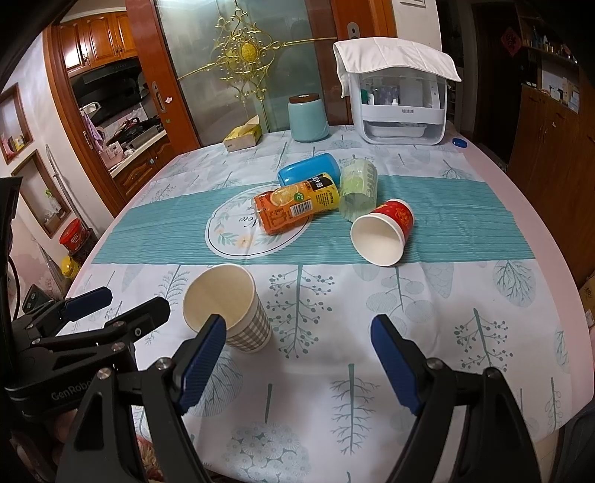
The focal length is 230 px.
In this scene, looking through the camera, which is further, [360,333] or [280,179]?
[280,179]

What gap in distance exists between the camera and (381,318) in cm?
10.9

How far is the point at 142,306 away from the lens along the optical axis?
11.6 centimetres

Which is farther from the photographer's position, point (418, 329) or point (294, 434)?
point (418, 329)

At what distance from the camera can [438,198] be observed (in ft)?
1.14

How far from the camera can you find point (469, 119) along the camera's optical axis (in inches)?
74.26

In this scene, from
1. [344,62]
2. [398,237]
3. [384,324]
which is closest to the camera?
[384,324]

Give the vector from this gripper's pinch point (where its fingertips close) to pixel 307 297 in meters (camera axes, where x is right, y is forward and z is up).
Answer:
(0.010, 0.141, -0.014)

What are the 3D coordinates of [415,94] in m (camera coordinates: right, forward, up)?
(0.300, 0.413, 0.411)

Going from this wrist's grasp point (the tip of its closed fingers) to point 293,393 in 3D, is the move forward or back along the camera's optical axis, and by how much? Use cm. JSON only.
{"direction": "forward", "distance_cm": 6.7}

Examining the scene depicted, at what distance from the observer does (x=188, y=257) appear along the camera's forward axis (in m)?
0.36

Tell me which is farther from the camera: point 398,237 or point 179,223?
point 179,223

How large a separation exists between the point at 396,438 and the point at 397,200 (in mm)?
285

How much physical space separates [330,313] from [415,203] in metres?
0.25

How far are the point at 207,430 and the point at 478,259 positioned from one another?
1.332 ft

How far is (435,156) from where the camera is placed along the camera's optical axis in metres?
0.45

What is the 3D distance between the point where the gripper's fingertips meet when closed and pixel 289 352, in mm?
119

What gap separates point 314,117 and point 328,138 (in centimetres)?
8.2

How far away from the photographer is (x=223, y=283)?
21.7 cm

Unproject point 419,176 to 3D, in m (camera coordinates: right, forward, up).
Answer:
(0.250, 0.403, 0.164)

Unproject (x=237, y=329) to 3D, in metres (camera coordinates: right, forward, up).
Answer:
(-0.049, 0.173, -0.060)

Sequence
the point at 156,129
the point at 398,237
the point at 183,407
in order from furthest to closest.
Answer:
the point at 156,129 → the point at 398,237 → the point at 183,407

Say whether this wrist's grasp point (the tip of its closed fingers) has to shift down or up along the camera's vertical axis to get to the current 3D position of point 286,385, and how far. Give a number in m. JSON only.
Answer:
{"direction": "down", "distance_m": 0.095}

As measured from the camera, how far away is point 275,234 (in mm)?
354

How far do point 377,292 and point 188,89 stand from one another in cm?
92.3

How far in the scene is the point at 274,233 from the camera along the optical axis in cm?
35.7

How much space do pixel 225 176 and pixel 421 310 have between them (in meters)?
0.52
